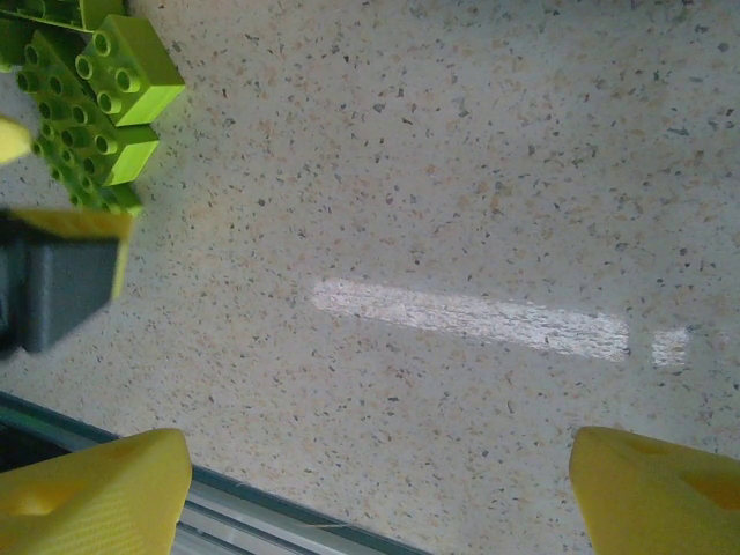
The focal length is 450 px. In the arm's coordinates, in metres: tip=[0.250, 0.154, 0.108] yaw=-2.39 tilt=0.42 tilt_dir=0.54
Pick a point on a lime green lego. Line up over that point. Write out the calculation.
Lime green lego: at (127, 66)
Going straight down, the gripper lands at: (478, 284)
Error right in the image: about -0.144 m
Error up in the image: about 0.083 m
Image right, in the arm's axes = (cos(yaw), sin(yaw)) = (cos(-2.39), sin(-2.39)) = (-0.731, -0.683)
Image up, in the arm's axes = (-sin(yaw), cos(yaw)) = (0.683, -0.731)
Move = error right * image right + error up * image up = -0.144 * (-0.731, -0.683) + 0.083 * (0.683, -0.731) = (0.162, 0.038) m
Target = tip + move = (0.250, 0.154) + (0.162, 0.038) = (0.412, 0.192) m
Length of the move = sqrt(0.162^2 + 0.038^2) = 0.166 m
Lined up before moving (within 0.02 m)? 0.166 >= 0.02, so no
